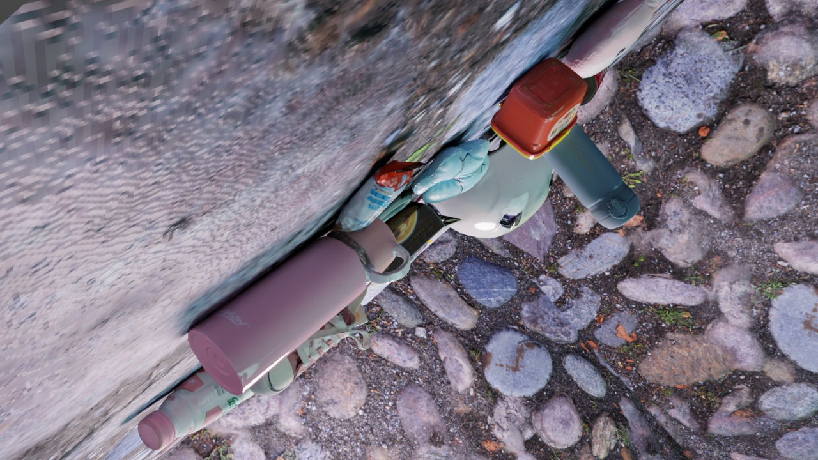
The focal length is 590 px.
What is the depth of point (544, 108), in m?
0.623
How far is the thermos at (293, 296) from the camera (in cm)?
51.0
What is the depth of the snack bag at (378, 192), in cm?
49.0
